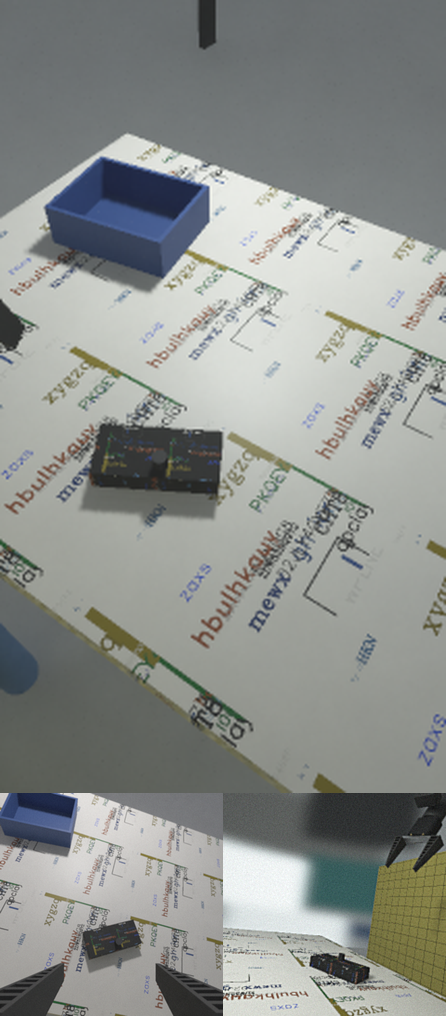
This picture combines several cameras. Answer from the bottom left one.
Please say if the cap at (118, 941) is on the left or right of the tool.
right
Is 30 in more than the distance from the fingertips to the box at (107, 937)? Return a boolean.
true
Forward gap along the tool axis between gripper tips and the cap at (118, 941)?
25.7 cm
